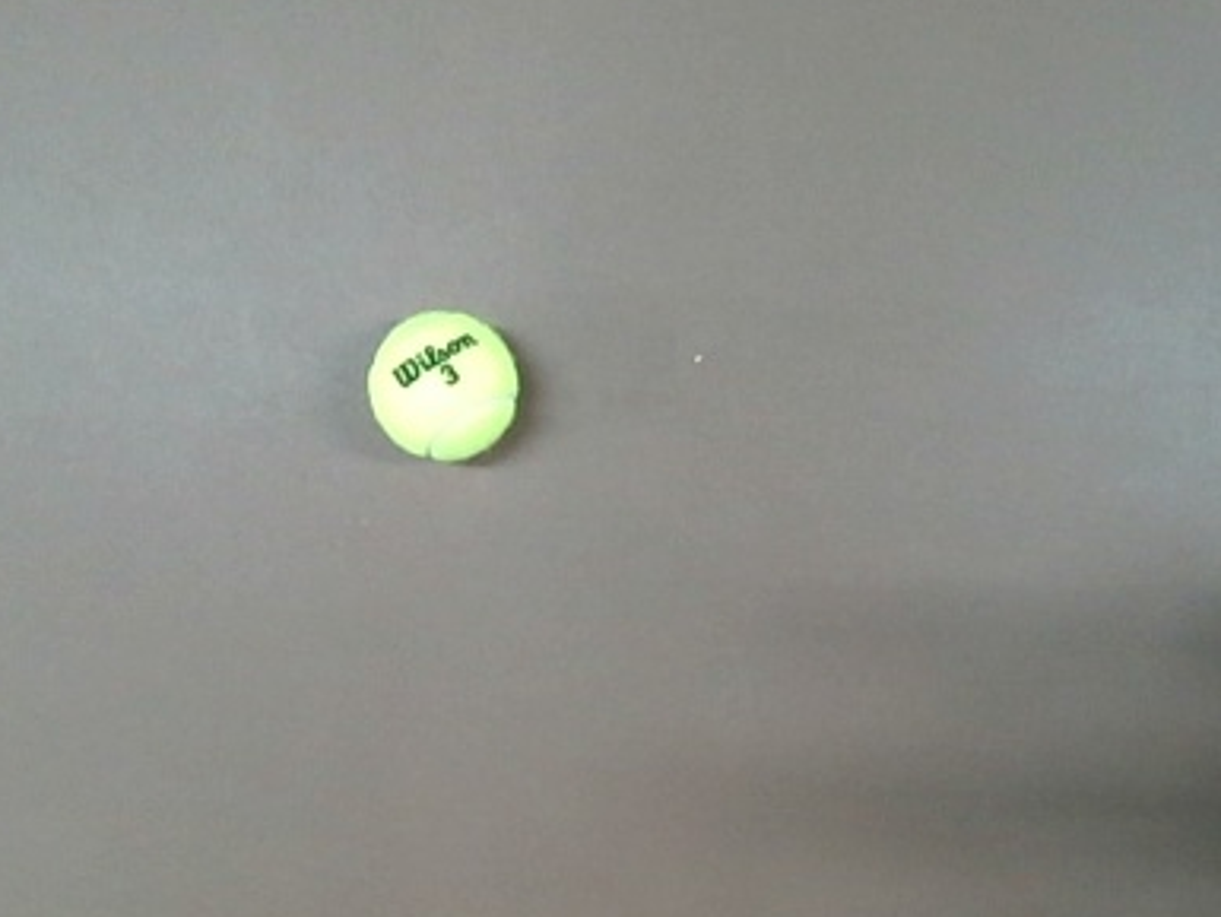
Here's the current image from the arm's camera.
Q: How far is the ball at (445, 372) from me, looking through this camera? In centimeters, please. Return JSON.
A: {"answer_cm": 54}
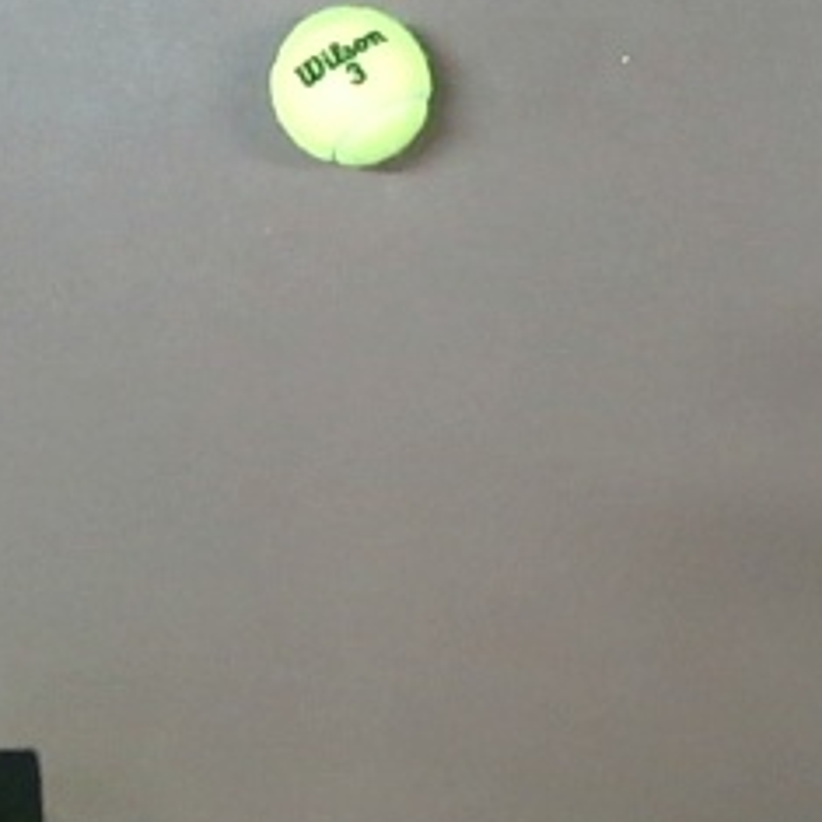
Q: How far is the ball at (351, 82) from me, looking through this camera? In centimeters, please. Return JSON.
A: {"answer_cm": 56}
